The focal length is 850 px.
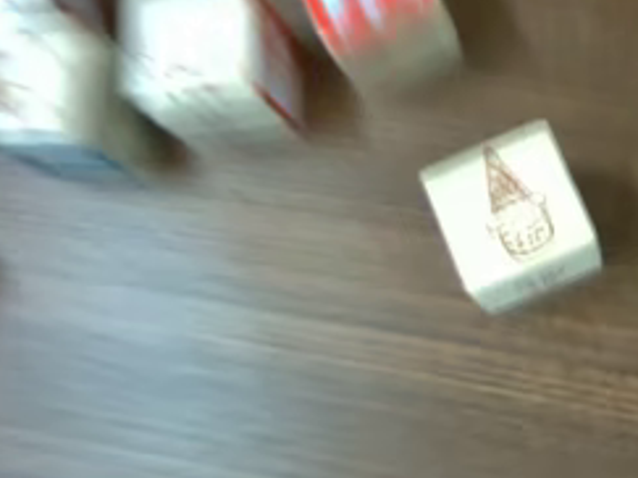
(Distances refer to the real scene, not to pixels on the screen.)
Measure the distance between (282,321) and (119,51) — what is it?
0.084 meters

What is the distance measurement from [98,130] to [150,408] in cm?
7.4

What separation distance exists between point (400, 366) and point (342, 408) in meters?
0.018

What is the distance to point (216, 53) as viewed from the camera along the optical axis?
0.222 metres

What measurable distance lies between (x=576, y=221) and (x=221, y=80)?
0.095 m

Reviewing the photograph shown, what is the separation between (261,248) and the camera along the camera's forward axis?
239 millimetres

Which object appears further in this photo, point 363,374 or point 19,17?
point 19,17

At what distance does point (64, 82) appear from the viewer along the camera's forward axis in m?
0.236

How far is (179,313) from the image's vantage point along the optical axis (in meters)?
0.243

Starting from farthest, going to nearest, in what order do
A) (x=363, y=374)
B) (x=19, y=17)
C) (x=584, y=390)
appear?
(x=19, y=17), (x=363, y=374), (x=584, y=390)

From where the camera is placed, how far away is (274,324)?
0.763 ft

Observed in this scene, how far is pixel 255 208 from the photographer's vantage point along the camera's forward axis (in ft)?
0.795

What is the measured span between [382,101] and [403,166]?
0.020m

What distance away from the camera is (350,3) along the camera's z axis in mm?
211

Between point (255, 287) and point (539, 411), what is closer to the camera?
point (539, 411)

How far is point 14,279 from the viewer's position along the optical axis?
0.864ft

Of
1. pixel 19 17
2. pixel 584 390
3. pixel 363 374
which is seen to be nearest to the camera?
pixel 584 390

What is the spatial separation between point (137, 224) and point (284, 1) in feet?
0.247

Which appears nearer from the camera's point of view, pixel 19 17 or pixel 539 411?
pixel 539 411

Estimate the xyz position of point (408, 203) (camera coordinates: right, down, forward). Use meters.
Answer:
(0.024, -0.009, 0.227)

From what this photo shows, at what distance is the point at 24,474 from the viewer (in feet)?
0.814

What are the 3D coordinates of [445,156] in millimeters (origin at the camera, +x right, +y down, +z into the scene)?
(34, -22, 226)

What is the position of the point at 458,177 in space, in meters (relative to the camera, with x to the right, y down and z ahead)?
(0.032, -0.014, 0.192)
